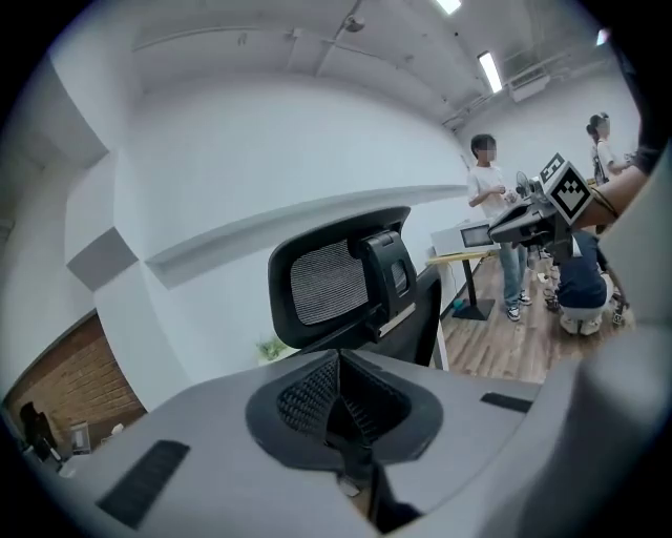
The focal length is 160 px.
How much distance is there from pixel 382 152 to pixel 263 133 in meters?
1.06

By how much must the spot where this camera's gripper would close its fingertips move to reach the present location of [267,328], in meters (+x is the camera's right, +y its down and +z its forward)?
(-0.428, 0.307, 0.766)

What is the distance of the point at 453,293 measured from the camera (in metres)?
1.79

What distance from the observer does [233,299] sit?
81.3 centimetres

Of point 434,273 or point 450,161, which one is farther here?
point 450,161

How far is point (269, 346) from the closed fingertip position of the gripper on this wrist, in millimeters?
821

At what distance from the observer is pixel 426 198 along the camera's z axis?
1720 mm

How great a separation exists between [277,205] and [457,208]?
2721 millimetres

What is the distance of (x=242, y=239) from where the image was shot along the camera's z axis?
871 millimetres

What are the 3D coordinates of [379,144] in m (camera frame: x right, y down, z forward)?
(0.414, -1.213, 1.288)

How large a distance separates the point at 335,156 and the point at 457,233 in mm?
1228

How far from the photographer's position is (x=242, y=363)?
777mm

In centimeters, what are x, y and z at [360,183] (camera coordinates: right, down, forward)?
(17.8, -64.4, 110.5)

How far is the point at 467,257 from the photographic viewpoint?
3.934 ft

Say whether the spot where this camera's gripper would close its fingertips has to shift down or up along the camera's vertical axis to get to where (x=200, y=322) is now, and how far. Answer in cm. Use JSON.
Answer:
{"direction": "down", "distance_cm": 24.9}

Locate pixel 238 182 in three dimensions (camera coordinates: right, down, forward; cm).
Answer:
(-53.8, -47.4, 72.5)

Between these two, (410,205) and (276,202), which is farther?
(410,205)

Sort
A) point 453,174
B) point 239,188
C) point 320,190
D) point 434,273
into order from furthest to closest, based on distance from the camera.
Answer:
point 453,174
point 320,190
point 239,188
point 434,273

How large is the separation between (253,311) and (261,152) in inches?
38.05

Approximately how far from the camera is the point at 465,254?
1.22 meters

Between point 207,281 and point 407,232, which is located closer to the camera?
point 207,281

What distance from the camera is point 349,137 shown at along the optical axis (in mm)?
1122

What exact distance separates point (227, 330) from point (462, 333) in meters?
1.99

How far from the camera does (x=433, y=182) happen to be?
166.4cm

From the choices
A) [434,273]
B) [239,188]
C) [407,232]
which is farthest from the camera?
[407,232]

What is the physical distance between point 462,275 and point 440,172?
4.941 feet

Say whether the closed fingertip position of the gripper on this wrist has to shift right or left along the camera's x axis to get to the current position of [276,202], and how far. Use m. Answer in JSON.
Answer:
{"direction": "left", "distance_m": 0.345}
